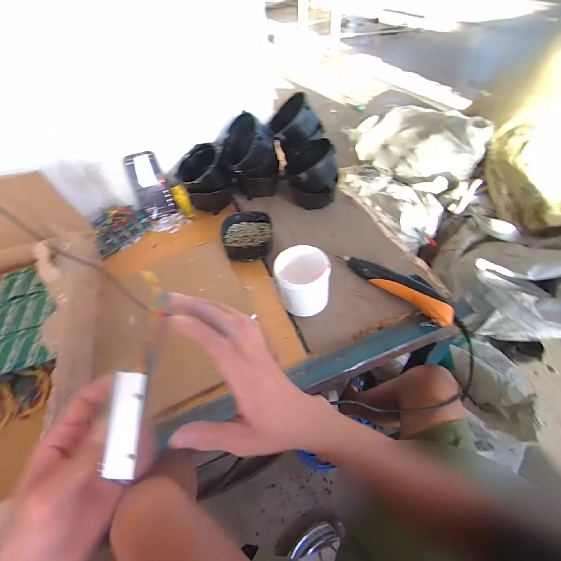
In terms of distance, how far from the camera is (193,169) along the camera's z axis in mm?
766

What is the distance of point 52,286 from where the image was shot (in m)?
0.486

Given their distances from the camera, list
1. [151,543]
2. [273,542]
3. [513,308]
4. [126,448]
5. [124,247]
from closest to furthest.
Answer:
[126,448], [151,543], [124,247], [273,542], [513,308]

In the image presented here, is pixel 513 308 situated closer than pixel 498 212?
Yes

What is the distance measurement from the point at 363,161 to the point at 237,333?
1853 mm

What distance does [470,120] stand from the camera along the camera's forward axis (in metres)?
1.399

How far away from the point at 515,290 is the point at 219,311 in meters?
1.338

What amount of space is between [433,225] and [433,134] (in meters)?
0.464

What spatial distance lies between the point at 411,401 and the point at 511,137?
1.498 meters

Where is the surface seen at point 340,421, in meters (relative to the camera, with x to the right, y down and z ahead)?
(0.064, 0.150, 0.312)

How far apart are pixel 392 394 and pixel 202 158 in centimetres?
74.2

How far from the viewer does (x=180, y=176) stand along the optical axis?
2.499ft

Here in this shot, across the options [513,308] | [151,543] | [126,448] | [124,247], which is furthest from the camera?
[513,308]

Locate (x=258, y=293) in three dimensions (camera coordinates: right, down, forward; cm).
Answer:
(-4.5, 2.8, 60.5)

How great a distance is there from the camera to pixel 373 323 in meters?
0.558

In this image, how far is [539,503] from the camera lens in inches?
39.00

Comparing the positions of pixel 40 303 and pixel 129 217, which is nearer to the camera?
pixel 40 303

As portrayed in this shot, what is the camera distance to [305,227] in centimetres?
76.2

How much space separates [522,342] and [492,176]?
839 mm

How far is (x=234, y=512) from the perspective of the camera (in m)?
0.992

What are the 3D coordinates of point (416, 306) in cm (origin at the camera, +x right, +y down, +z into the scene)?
(25.5, 4.9, 55.0)

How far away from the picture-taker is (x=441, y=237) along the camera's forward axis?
1515 millimetres

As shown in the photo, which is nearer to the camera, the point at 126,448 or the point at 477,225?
the point at 126,448
